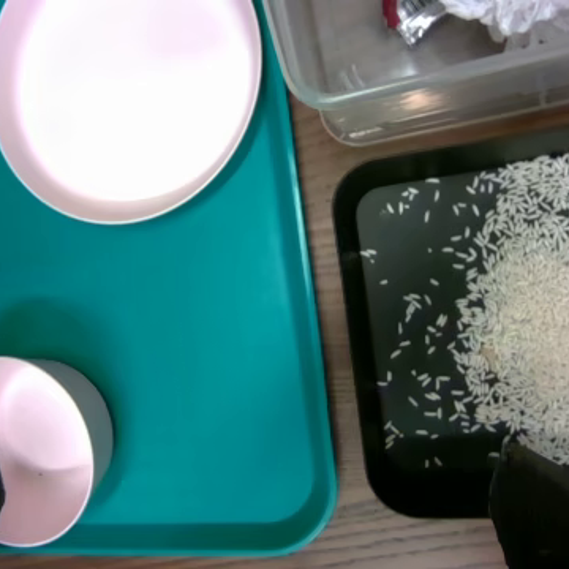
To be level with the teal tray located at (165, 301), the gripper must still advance 23 cm.
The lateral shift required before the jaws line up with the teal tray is 5 cm to the left.
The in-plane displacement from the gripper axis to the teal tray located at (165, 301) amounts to 5 cm to the left and 8 cm down.
